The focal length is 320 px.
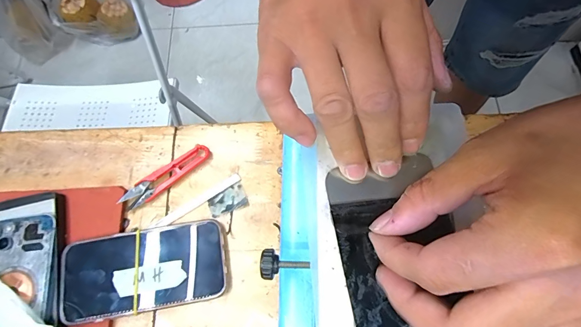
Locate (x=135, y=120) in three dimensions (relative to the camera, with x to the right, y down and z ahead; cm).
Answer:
(-33.5, -9.2, 69.4)

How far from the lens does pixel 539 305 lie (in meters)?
0.12

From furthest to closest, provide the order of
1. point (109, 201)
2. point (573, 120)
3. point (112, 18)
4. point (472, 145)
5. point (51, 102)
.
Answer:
point (112, 18)
point (51, 102)
point (109, 201)
point (472, 145)
point (573, 120)

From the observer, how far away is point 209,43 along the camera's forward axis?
4.078 ft

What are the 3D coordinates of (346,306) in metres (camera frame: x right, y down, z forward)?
(0.031, 0.079, 0.177)

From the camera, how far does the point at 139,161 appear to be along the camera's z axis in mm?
353

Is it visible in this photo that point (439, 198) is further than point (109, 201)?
No

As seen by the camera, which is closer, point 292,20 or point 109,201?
point 292,20

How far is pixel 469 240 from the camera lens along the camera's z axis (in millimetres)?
127

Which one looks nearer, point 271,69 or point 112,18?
point 271,69

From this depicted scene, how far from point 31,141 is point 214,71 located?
0.90 meters

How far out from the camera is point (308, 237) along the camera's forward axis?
0.24m

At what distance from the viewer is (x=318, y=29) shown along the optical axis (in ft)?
0.52

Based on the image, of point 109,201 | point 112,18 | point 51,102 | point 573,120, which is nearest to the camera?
point 573,120

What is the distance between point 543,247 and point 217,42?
129.3 centimetres

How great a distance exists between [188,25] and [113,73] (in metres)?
0.34

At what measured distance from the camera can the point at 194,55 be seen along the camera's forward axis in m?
1.22

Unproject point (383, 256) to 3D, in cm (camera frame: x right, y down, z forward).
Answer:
(4.7, 4.7, 16.2)

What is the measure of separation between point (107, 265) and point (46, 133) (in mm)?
178

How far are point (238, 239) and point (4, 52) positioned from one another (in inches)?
53.67

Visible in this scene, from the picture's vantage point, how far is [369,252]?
0.608ft

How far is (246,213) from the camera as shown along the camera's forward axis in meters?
0.33

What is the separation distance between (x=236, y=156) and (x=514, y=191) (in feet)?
0.89
